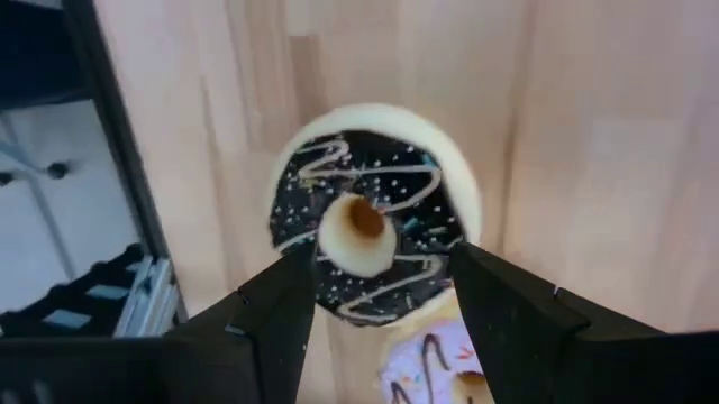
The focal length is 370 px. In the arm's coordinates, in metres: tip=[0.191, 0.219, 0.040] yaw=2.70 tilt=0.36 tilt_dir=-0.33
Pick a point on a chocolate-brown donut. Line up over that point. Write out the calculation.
Chocolate-brown donut: at (365, 225)
Where the gripper would land: (398, 251)
Error right in the picture ~ -0.012 m
Error up in the picture ~ 0.005 m
Picture right, in the arm's axes = (cos(yaw), sin(yaw)) = (cos(2.70), sin(2.70)) = (-0.904, 0.427)
Picture up, in the arm's axes = (-sin(yaw), cos(yaw)) = (-0.427, -0.904)
Move = error right * picture right + error up * picture up = -0.012 * (-0.904, 0.427) + 0.005 * (-0.427, -0.904) = (0.009, -0.010) m
Target = tip + move = (0.191, 0.219) + (0.009, -0.010) = (0.200, 0.209) m
Distance to move = sqrt(0.009**2 + (-0.010)**2) = 0.013 m
Lined up to begin with (within 0.02 m)? 0.013 < 0.02, so yes
